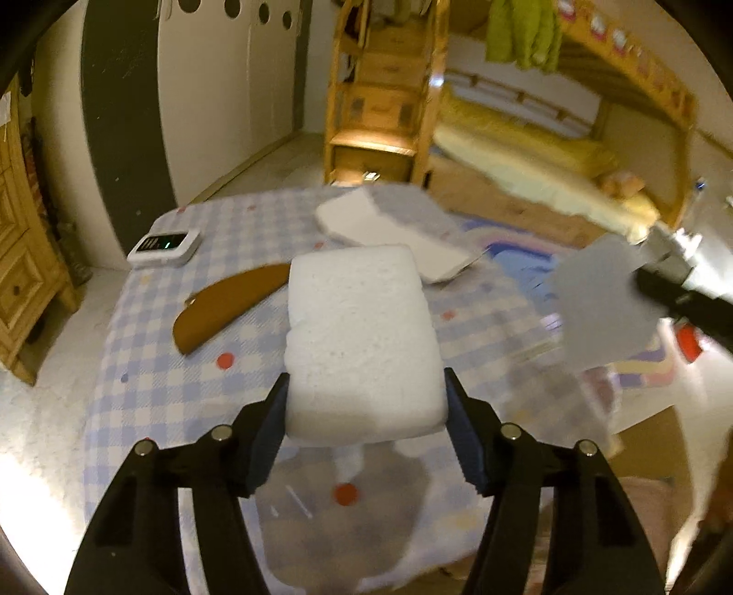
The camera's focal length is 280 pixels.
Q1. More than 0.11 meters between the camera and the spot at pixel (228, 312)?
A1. yes

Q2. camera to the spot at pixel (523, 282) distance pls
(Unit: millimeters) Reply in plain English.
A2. From where the picture was taken, the spot at pixel (523, 282) is about 1006 millimeters away.

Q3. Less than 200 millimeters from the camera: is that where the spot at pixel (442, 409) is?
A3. yes

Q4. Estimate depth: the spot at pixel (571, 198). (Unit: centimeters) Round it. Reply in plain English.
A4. From the viewpoint of this photo, the spot at pixel (571, 198) is 110 centimeters away.

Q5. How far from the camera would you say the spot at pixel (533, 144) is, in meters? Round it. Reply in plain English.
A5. From the viewpoint of this photo, the spot at pixel (533, 144) is 1.68 meters away.

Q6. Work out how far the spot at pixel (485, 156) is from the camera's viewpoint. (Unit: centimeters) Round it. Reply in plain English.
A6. From the viewpoint of this photo, the spot at pixel (485, 156) is 106 centimeters away.

